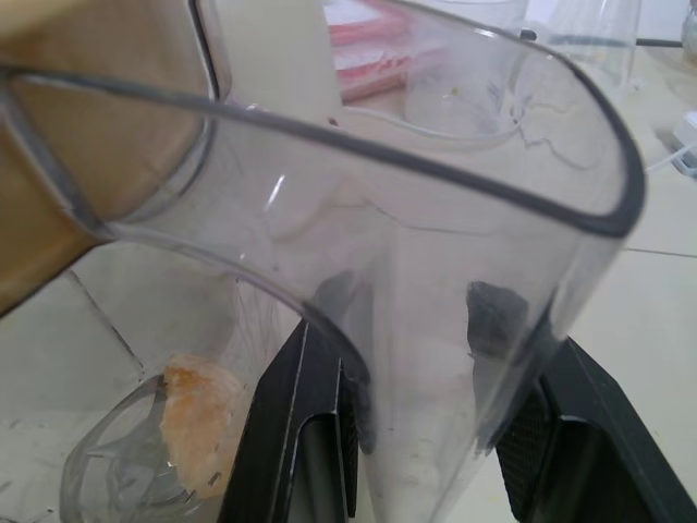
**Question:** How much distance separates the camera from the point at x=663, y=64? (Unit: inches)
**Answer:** 17.1

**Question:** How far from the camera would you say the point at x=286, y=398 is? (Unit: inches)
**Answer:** 2.5

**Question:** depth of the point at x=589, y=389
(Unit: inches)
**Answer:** 2.6

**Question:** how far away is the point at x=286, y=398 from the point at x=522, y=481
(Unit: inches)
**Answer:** 1.6

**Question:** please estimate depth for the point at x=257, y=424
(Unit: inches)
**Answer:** 2.3

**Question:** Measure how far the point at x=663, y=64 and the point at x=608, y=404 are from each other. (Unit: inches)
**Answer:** 20.5

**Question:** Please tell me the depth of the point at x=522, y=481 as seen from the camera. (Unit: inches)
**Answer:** 2.7

